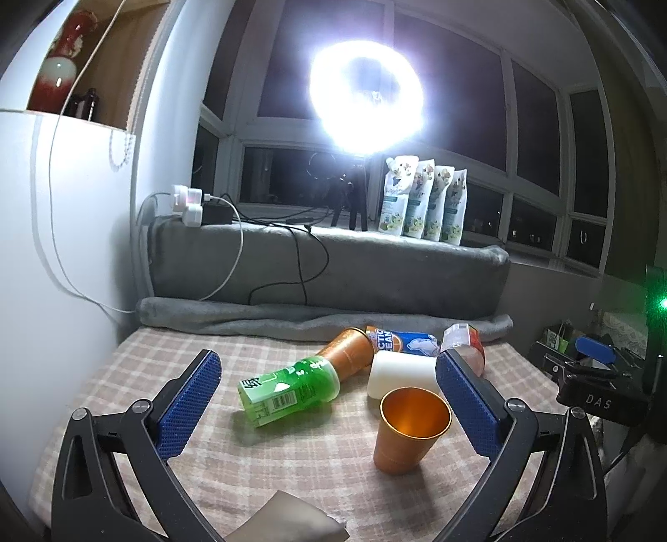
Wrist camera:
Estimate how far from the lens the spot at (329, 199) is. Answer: 1221 mm.
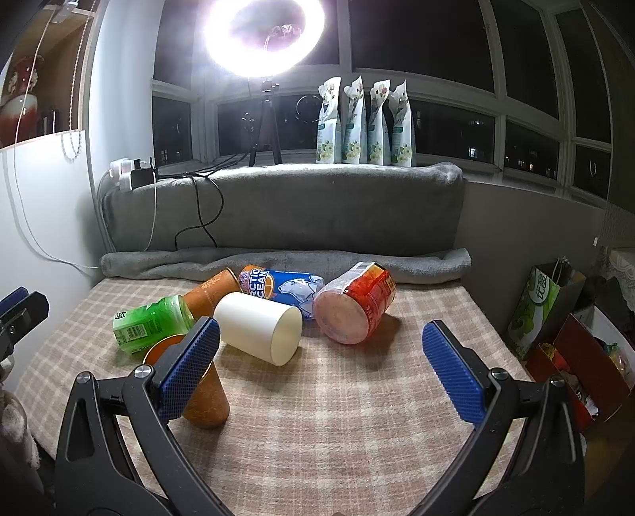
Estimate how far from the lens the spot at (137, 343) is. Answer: 246 mm.
